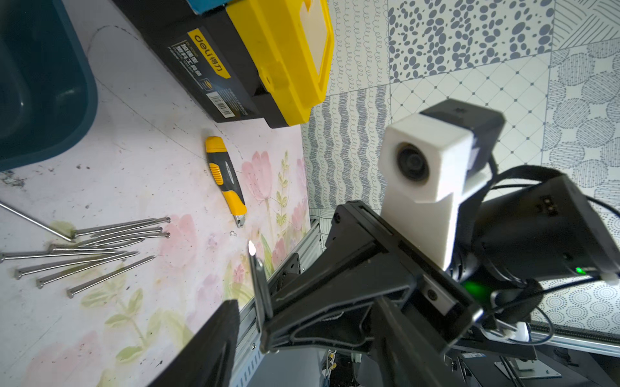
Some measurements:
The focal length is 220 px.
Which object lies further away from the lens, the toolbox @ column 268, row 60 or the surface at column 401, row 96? The surface at column 401, row 96
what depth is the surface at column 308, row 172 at Approx. 0.780 meters
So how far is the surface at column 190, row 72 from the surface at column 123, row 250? Approx. 0.204 meters
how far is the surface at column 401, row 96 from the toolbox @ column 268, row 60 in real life Approx. 0.519 meters
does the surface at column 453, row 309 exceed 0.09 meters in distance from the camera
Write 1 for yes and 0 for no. 1
